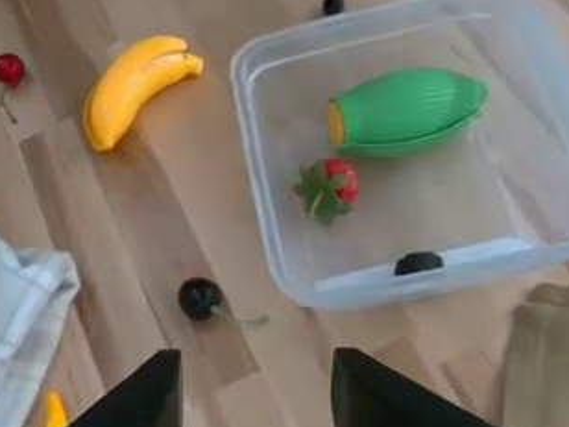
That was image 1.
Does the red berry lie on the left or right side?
left

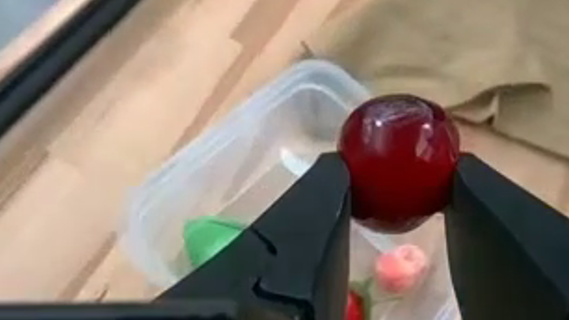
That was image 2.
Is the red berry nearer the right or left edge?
right

